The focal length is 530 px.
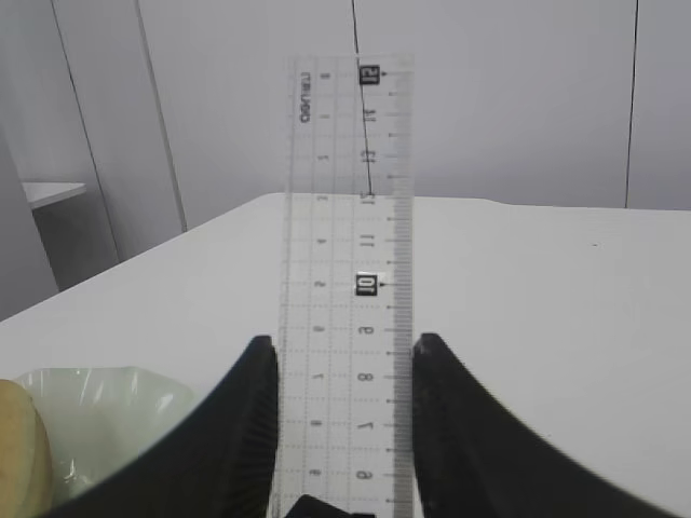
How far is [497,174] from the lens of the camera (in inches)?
34.47

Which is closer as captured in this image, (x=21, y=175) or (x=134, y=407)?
(x=134, y=407)

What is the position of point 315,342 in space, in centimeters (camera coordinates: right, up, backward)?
(-0.7, -2.3, -11.6)

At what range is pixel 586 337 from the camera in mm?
427

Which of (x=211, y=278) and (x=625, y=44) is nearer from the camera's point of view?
(x=211, y=278)

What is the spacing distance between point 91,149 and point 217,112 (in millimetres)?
470

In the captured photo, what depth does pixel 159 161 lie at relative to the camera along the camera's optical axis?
1228mm

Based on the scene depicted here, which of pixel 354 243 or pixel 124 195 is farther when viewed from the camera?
pixel 124 195

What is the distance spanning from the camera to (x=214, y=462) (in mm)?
71

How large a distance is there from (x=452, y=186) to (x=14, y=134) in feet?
4.010

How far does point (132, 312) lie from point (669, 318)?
1.695 ft

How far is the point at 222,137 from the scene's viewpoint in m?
1.076

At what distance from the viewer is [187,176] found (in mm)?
1165

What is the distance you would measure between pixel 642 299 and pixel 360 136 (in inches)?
17.29

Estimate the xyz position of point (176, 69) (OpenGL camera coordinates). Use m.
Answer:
(-0.342, 0.338, -1.064)

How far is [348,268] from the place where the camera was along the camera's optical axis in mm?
119

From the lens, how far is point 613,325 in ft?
1.439
